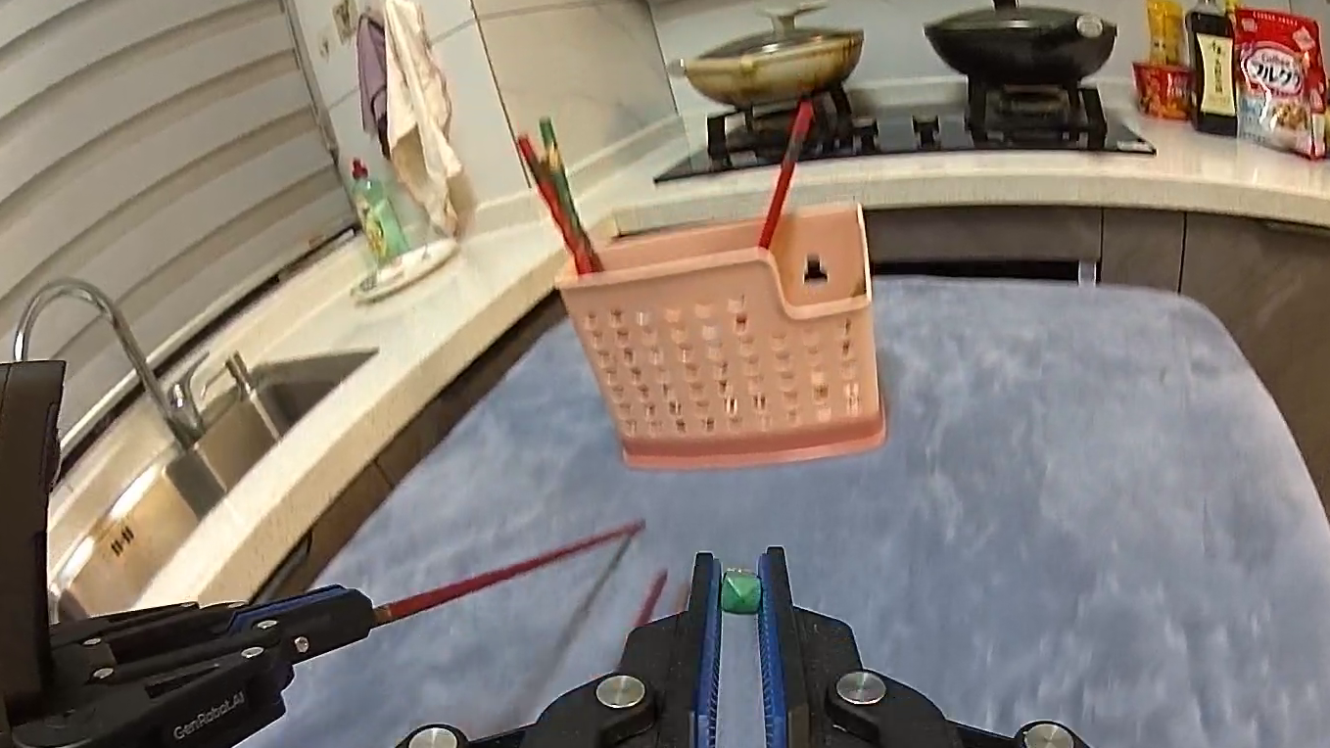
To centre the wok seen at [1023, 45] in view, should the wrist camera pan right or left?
right
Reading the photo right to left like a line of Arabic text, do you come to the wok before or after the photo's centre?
before
